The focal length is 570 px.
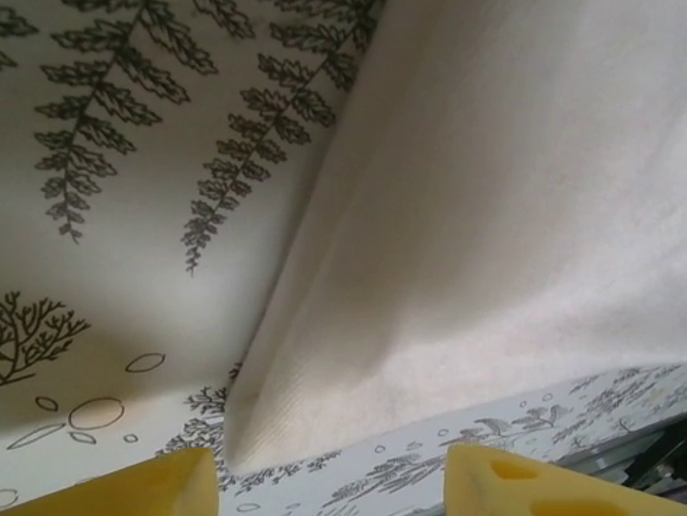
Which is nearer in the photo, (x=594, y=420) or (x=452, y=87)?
(x=452, y=87)

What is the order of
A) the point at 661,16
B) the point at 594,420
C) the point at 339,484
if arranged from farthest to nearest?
the point at 594,420, the point at 339,484, the point at 661,16

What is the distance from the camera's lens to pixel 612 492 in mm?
73

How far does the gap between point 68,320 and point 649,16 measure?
0.320 feet

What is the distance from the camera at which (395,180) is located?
0.085 meters

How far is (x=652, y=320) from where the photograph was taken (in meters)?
0.151

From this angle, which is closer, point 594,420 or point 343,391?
point 343,391

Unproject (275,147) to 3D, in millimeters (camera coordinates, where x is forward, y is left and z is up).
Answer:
(77, 9, 15)

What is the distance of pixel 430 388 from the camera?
12.4 centimetres

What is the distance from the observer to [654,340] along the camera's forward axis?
0.509 ft

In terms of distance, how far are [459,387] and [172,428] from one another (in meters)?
0.063

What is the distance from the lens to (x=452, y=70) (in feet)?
0.248

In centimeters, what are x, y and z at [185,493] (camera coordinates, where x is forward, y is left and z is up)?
(7.4, 2.1, -3.2)

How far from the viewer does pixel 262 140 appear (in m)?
0.075

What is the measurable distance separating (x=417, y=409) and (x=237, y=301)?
55mm

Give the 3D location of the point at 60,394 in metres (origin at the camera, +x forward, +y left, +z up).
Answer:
(0.088, 0.045, -0.022)

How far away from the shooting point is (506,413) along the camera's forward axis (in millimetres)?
193

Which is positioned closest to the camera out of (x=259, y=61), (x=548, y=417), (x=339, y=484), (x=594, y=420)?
(x=259, y=61)

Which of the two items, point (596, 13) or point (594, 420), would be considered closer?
point (596, 13)

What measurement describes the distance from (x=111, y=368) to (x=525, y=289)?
0.251 feet

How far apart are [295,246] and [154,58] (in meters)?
0.038

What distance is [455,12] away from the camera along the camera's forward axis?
0.071m
